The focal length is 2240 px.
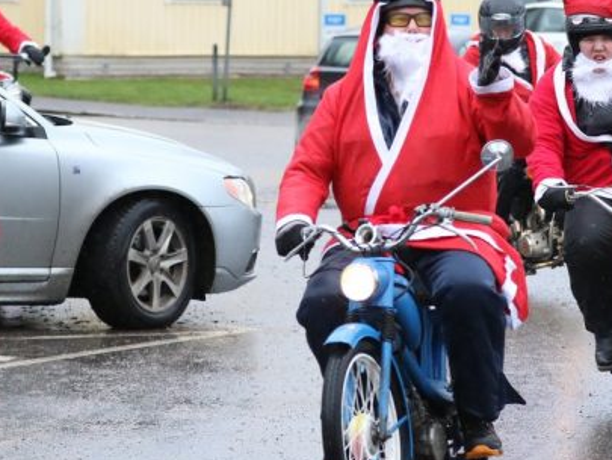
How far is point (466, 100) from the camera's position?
24.4ft

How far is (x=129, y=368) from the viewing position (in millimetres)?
10537

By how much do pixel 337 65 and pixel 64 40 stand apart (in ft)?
55.1

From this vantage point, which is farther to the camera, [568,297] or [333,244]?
[568,297]

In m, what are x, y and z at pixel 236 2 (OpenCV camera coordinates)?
(-1.32, -4.31, 42.53)

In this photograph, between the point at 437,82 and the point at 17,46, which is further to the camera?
the point at 17,46

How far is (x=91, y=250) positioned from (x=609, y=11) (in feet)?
10.9

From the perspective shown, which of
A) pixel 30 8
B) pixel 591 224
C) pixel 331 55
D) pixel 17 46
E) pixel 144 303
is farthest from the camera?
pixel 30 8

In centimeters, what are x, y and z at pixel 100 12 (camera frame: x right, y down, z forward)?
(-372, -393, 4067)

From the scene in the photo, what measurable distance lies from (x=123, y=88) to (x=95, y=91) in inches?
38.8

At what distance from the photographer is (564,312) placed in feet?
42.3

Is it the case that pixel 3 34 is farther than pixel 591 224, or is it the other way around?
pixel 3 34

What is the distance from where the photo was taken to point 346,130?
295 inches

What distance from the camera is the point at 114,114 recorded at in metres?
31.6

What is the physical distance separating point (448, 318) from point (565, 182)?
8.36 ft

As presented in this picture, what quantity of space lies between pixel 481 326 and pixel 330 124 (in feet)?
2.88

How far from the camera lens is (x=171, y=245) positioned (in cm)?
1178

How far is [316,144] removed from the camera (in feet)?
24.6

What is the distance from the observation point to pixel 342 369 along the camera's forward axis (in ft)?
22.4

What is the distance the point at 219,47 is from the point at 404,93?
3541 centimetres

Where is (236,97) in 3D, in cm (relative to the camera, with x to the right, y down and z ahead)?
(-110, -209, 3554)

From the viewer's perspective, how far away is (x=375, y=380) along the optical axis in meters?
7.13

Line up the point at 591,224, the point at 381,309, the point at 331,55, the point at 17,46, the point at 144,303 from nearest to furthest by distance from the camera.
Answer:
the point at 381,309 < the point at 591,224 < the point at 144,303 < the point at 17,46 < the point at 331,55
